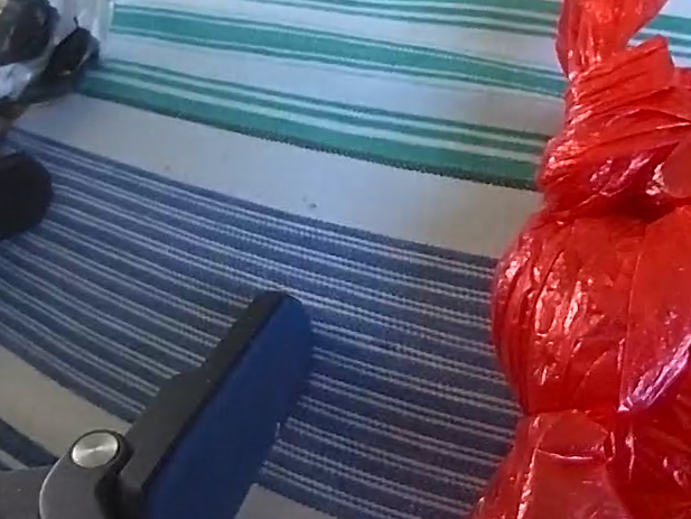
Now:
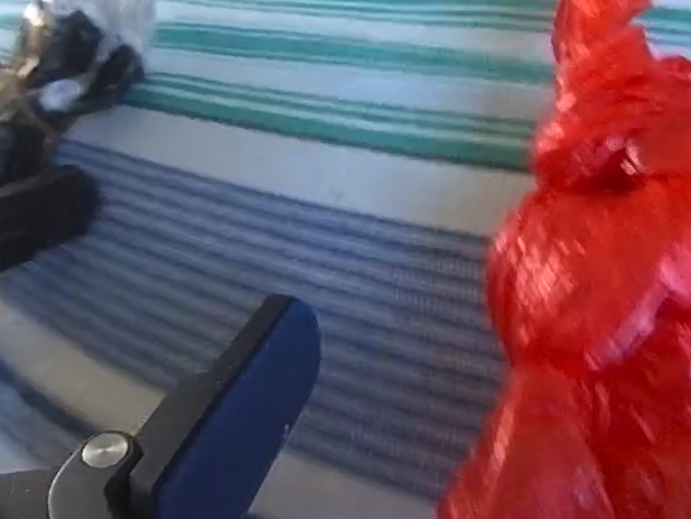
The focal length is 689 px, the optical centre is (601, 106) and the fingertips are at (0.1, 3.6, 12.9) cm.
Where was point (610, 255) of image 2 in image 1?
[642, 288]
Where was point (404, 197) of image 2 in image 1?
[387, 210]
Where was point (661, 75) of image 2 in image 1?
[682, 90]
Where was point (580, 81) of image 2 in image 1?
[597, 93]
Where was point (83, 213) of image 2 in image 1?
[33, 209]
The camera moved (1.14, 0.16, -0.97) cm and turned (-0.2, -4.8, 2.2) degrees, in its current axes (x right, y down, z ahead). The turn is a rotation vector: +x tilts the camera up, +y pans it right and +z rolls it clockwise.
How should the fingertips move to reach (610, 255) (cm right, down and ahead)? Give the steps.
In image 1: (642, 288)
Lens distortion: small
With the camera's turn undone = (642, 288) rotated by (0.2, 4.8, -2.2) degrees = (707, 284)
Shift in x = 707 − 610 = 97 px
Pixels from centre = 707 − 601 = 106 px
Depth = (focal length × move right − pixels from centre × move ahead) ÷ shift = (689 × 1.14 − 106 × (-0.97)) ÷ 97 = (785.46 − (-102.82)) ÷ 97 = 888.28 ÷ 97 = 9.2 cm
Right of the camera = (x − centre x) × depth ÷ focal length = (610 − 601) × 9.2 ÷ 689 = 0.1 cm
Down from the camera = (y − centre y) × depth ÷ focal length = (255 − 106) × 9.2 ÷ 689 = 2.0 cm
From the fingertips = (right, down, depth) − fingertips = (0.1, 2.0, 9.2) − (0.1, 3.6, 12.9) = (0.0, -1.6, -3.7) cm
Between the fingers? no
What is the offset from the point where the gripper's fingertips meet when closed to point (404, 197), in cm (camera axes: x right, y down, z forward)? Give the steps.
In image 1: (387, 210)
Lens distortion: small
With the camera's turn undone = (387, 210) rotated by (0.2, 4.8, -2.2) degrees = (453, 212)
Shift in x = 453 − 404 = 49 px
Pixels from centre = 453 − 601 = -148 px
Depth = (focal length × move right − pixels from centre × move ahead) ÷ shift = (689 × 1.14 − (-148) × (-0.97)) ÷ 49 = (785.46 − 143.56) ÷ 49 = 641.9 ÷ 49 = 13.1 cm
Right of the camera ≈ -3.9 cm
Down from the camera ≈ 1.8 cm
From the fingertips = (right, down, depth) − fingertips = (-3.9, 1.8, 13.1) − (0.1, 3.6, 12.9) = (-4.0, -1.8, 0.2) cm
Between the fingers? maybe
